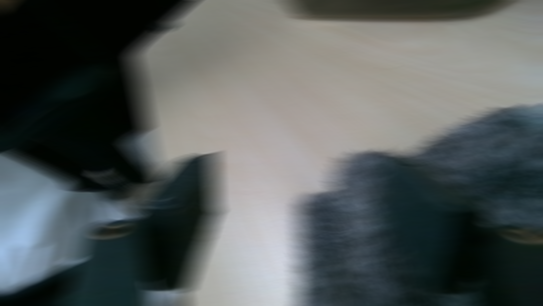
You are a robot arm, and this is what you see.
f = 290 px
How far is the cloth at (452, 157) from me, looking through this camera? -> 12.2 cm
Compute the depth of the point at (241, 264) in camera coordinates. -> 17.5 cm
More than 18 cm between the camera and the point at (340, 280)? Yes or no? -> no
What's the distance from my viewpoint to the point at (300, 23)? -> 30.1 cm
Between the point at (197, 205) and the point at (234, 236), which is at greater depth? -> the point at (234, 236)
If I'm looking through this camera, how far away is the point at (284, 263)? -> 16.2 cm
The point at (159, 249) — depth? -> 6.7 cm
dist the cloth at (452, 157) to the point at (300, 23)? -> 23.1 cm
